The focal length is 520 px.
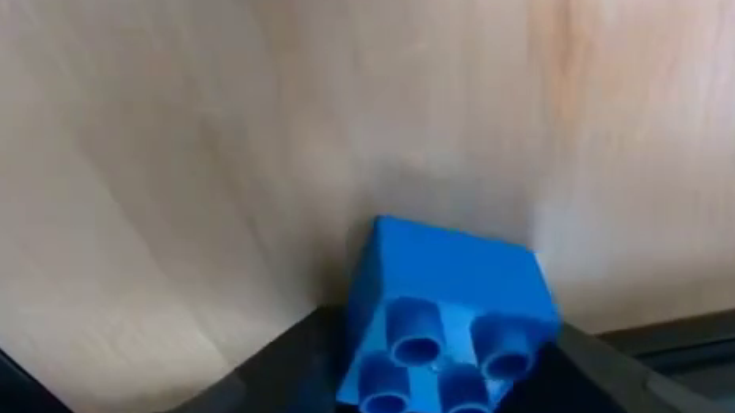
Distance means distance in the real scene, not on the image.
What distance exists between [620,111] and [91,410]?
137 millimetres

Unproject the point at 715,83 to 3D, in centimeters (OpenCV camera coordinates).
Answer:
(5.2, -1.8, 7.6)

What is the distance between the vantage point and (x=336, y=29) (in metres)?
0.07

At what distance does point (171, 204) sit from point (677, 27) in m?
0.08

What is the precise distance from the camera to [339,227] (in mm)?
92

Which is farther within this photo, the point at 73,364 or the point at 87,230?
the point at 73,364

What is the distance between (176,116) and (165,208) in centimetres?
1.8

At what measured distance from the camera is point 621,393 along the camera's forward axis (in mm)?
66

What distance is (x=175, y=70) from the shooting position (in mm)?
75

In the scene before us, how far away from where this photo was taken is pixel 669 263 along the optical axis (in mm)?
99

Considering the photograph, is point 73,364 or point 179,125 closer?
point 179,125

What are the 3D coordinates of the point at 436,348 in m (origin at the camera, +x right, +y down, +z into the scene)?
(0.011, 0.022, 0.078)

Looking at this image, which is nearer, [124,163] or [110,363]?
[124,163]

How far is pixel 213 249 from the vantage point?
95 millimetres

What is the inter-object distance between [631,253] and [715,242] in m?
0.01

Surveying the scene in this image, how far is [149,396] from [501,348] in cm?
9.1

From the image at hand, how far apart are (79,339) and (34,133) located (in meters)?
0.05

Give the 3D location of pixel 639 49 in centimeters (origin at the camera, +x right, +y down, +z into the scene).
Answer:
(3.8, -2.2, 7.3)

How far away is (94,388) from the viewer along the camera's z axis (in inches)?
4.83

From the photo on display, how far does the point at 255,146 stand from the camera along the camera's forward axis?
0.08 meters

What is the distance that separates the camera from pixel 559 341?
8.5cm
